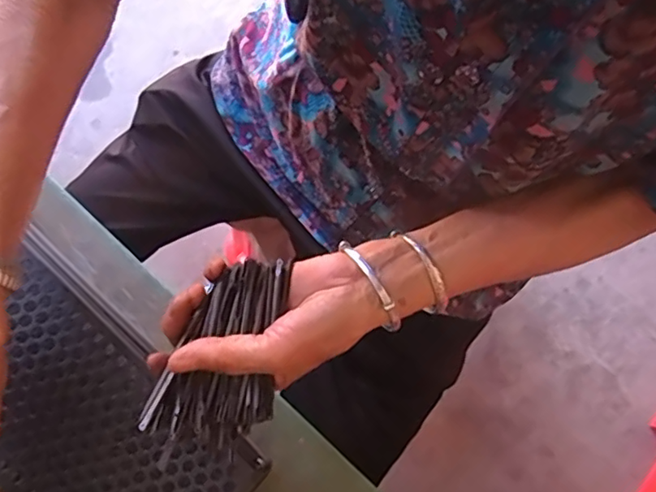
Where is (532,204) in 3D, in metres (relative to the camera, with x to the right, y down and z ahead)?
(0.136, -0.028, 0.376)

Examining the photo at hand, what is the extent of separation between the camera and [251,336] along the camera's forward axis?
13.04 inches

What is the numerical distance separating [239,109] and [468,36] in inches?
12.76

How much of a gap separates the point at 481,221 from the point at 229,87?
12.03 inches

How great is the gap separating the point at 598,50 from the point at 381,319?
0.185 metres

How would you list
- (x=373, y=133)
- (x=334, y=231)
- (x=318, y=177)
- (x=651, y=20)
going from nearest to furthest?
1. (x=651, y=20)
2. (x=373, y=133)
3. (x=318, y=177)
4. (x=334, y=231)

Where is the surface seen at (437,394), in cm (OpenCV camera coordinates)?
(10.8, 14.7, 55.7)

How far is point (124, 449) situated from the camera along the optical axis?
14.68 inches

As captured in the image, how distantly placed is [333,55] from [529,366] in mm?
906

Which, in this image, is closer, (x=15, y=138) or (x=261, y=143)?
(x=15, y=138)

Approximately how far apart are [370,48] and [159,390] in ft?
0.779

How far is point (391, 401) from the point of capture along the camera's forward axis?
1.735ft

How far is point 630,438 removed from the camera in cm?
106.8

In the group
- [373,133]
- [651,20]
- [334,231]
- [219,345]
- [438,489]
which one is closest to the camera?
[651,20]

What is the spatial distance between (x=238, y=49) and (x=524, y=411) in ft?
2.853

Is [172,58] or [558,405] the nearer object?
[558,405]

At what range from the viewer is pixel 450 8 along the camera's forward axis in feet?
0.890

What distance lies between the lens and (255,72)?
51.0 centimetres

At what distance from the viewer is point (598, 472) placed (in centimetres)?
105.4

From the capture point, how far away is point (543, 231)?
36.6cm

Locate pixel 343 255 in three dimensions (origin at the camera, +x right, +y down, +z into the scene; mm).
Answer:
(10, 6, 358)

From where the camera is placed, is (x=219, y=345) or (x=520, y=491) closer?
(x=219, y=345)

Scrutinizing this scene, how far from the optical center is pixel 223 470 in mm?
371
